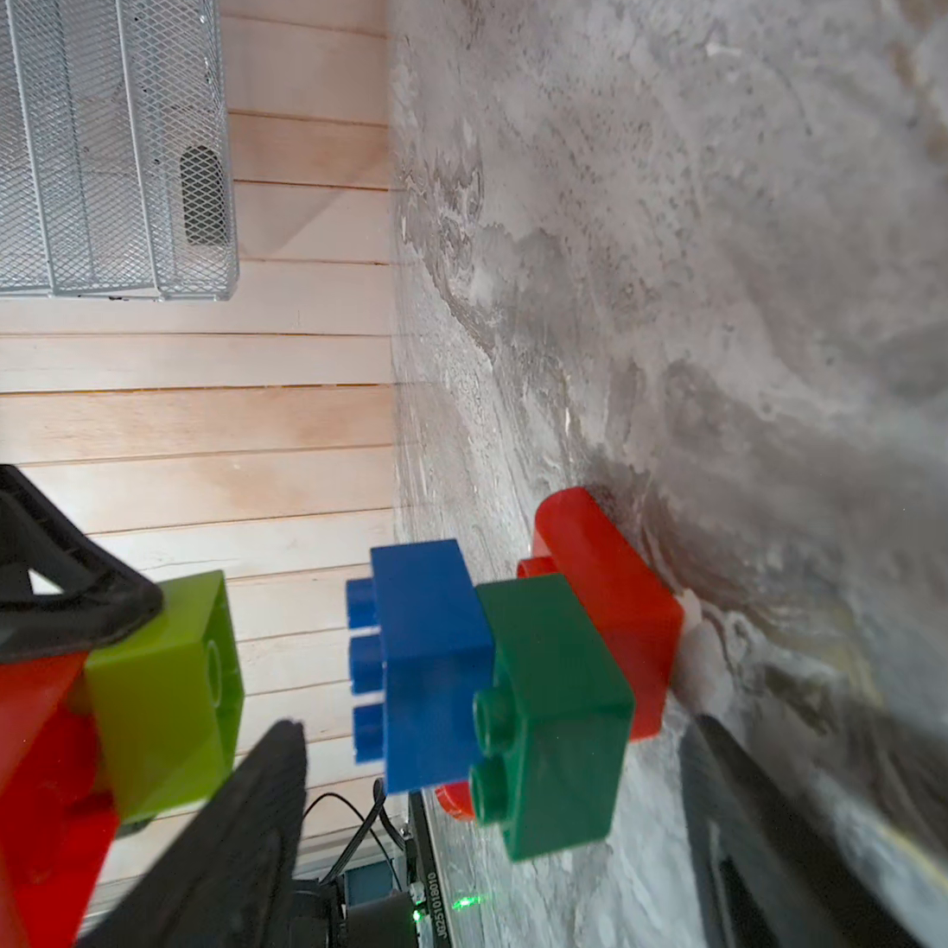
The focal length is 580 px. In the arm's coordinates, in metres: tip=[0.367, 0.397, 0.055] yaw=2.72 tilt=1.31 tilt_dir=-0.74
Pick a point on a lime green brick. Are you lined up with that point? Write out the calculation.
Lime green brick: pixel (168, 691)
Going straight down, the gripper lands at: (501, 753)
Error right in the picture: about -0.019 m
Error up in the picture: about 0.008 m
Picture right, in the arm's axes = (cos(yaw), sin(yaw)) = (cos(2.72), sin(2.72)) = (-0.912, 0.409)
Picture up, in the arm's axes = (-sin(yaw), cos(yaw)) = (-0.409, -0.912)
Move = error right * picture right + error up * picture up = -0.019 * (-0.912, 0.409) + 0.008 * (-0.409, -0.912) = (0.014, -0.015) m
Goal = tip + move = (0.367, 0.397) + (0.014, -0.015) = (0.381, 0.382) m
Length of the move = sqrt(0.014^2 + (-0.015)^2) = 0.021 m
Lined up (within 0.02 m)? 0.021 >= 0.02, so no
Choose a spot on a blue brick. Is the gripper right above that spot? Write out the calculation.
Blue brick: pixel (419, 665)
Going straight down, the gripper lands at: (501, 753)
Error right in the picture: about -0.007 m
Error up in the picture: about 0.013 m
Picture right, in the arm's axes = (cos(yaw), sin(yaw)) = (cos(2.72), sin(2.72)) = (-0.912, 0.409)
Picture up, in the arm's axes = (-sin(yaw), cos(yaw)) = (-0.409, -0.912)
Move = error right * picture right + error up * picture up = -0.007 * (-0.912, 0.409) + 0.013 * (-0.409, -0.912) = (0.001, -0.015) m
Goal = tip + move = (0.367, 0.397) + (0.001, -0.015) = (0.368, 0.382) m
Length of the move = sqrt(0.001^2 + (-0.015)^2) = 0.015 m
Lined up (within 0.02 m)? 0.015 < 0.02, so yes
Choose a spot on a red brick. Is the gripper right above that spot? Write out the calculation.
Red brick: pixel (607, 594)
Going straight down, the gripper lands at: (501, 753)
Error right in the picture: about -0.016 m, after correcting for the viewing angle (in raw pixels, the point is right of the landing spot)
Error up in the picture: about 0.016 m
Picture right, in the arm's axes = (cos(yaw), sin(yaw)) = (cos(2.72), sin(2.72)) = (-0.912, 0.409)
Picture up, in the arm's axes = (-sin(yaw), cos(yaw)) = (-0.409, -0.912)
Move = error right * picture right + error up * picture up = -0.016 * (-0.912, 0.409) + 0.016 * (-0.409, -0.912) = (0.008, -0.021) m
Goal = tip + move = (0.367, 0.397) + (0.008, -0.021) = (0.375, 0.376) m
Length of the move = sqrt(0.008^2 + (-0.021)^2) = 0.022 m
Lined up (within 0.02 m)? 0.022 >= 0.02, so no
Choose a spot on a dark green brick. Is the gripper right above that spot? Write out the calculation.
Dark green brick: pixel (553, 719)
Going straight down, the gripper lands at: (501, 753)
Error right in the picture: about 0.008 m
Error up in the picture: about 0.010 m
Picture right, in the arm's axes = (cos(yaw), sin(yaw)) = (cos(2.72), sin(2.72)) = (-0.912, 0.409)
Picture up, in the arm's axes = (-sin(yaw), cos(yaw)) = (-0.409, -0.912)
Move = error right * picture right + error up * picture up = 0.008 * (-0.912, 0.409) + 0.010 * (-0.409, -0.912) = (-0.011, -0.006) m
Goal = tip + move = (0.367, 0.397) + (-0.011, -0.006) = (0.356, 0.391) m
Length of the move = sqrt((-0.011)^2 + (-0.006)^2) = 0.013 m
Lined up (within 0.02 m)? 0.013 < 0.02, so yes
